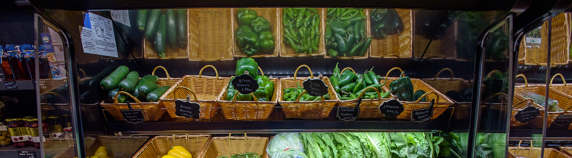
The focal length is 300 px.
Looking through the camera, the wicker basket at pixel (417, 104) is about 117.9 cm away.
